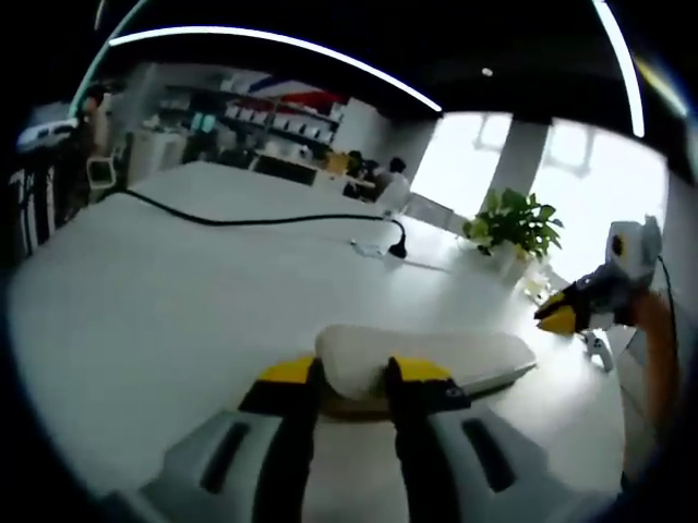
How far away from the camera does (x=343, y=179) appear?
269.9cm

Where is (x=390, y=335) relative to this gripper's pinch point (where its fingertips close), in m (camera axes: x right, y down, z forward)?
(0.026, 0.000, 0.018)

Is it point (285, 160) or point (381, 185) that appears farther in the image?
point (381, 185)

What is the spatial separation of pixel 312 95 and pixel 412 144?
2.45 metres

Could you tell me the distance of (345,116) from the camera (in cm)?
434.2

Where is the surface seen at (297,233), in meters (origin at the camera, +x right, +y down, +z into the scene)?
(-0.088, -0.037, 0.338)

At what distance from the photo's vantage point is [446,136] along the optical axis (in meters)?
3.47

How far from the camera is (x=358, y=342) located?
12.7 cm

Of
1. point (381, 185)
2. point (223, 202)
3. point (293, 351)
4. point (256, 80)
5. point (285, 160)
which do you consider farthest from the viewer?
point (256, 80)

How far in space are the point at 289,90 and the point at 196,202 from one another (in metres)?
5.07

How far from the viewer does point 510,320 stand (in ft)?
1.12

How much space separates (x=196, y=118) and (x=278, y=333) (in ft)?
12.63

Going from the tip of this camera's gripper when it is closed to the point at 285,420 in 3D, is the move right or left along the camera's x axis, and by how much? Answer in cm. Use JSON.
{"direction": "left", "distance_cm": 2.2}

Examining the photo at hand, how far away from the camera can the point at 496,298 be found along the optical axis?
0.44 metres

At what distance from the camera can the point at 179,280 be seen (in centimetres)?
14.6

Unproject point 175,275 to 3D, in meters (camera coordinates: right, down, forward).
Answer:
(-0.152, 0.014, 0.148)

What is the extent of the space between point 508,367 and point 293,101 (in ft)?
17.41

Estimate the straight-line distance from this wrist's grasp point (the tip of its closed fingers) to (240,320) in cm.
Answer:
8.2

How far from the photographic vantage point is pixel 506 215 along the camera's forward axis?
0.75 m

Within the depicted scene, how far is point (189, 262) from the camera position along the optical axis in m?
0.17

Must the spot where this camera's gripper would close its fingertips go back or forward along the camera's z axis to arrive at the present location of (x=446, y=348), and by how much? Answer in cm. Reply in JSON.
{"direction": "forward", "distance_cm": 2.2}

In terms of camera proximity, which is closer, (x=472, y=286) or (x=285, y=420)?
(x=285, y=420)

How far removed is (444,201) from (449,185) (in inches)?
10.66

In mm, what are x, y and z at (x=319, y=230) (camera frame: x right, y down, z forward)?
(-64, -49, 395)

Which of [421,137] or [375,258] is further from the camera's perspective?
[421,137]

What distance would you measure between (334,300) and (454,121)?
14.299ft

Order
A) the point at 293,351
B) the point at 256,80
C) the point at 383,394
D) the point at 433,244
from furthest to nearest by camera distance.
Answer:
the point at 256,80
the point at 433,244
the point at 293,351
the point at 383,394
